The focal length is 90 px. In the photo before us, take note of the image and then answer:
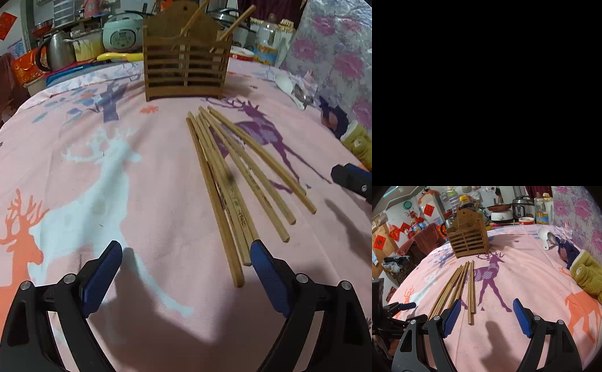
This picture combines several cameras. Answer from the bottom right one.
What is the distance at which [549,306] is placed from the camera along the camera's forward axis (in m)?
0.123

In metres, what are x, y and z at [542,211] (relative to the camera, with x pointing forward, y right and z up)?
(0.415, 0.405, 0.490)

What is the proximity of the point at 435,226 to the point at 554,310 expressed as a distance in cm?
242.6

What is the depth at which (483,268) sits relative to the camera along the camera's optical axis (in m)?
0.256

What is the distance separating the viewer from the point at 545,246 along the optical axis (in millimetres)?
266

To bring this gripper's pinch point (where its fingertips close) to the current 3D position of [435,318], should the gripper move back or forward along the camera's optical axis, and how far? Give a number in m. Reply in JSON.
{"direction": "back", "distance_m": 0.060}

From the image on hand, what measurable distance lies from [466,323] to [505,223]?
85.9 cm

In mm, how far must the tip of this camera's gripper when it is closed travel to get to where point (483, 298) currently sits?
50

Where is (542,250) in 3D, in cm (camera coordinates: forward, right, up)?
(25.6, 19.5, 9.5)

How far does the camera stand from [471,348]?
10.6cm

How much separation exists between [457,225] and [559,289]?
16.35 inches

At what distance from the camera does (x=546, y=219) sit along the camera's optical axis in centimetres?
42.6

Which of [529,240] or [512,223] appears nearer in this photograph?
[529,240]

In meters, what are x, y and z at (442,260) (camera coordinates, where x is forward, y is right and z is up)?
(0.381, -0.215, 0.082)

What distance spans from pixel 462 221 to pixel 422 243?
63.57 inches

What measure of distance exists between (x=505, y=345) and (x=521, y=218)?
72.5 cm

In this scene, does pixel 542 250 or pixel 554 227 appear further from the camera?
pixel 554 227

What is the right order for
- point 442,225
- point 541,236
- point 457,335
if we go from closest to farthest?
point 457,335, point 541,236, point 442,225

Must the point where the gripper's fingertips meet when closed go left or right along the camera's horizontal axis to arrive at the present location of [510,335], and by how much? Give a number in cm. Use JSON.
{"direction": "right", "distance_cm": 3.5}

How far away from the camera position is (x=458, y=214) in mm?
282

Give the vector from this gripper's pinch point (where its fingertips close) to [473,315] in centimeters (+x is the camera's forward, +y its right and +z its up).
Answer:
(2.4, -2.7, -3.6)

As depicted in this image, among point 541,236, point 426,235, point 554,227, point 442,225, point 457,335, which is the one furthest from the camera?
point 426,235

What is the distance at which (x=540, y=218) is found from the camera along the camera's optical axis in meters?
0.448

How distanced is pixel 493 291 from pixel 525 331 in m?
0.122

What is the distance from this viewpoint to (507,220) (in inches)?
27.23

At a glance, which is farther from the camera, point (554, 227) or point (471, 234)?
point (554, 227)

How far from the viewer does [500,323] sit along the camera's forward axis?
130 mm
